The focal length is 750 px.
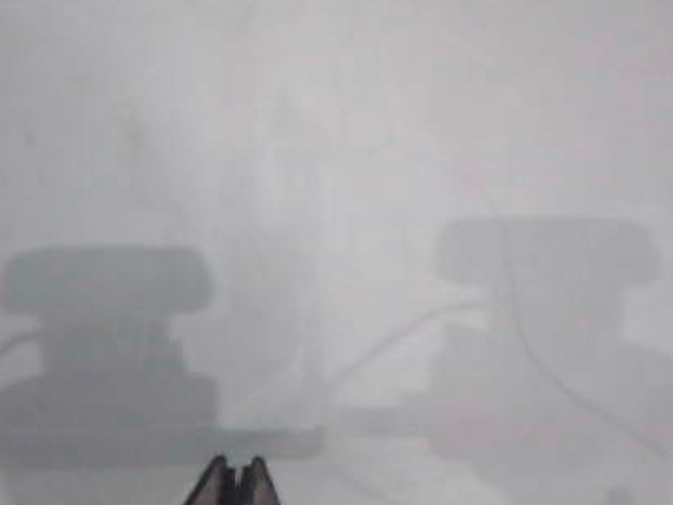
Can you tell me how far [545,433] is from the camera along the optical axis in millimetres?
308

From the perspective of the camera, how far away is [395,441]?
1.002 feet

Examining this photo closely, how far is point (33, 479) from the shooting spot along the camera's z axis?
0.302 meters

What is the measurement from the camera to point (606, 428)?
1.013 feet

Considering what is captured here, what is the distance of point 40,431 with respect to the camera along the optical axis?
300 millimetres

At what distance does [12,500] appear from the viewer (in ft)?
0.992

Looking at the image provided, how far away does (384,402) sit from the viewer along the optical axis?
30.4 cm

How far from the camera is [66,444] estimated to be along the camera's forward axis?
30.0 cm

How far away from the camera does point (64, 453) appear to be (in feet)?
0.987
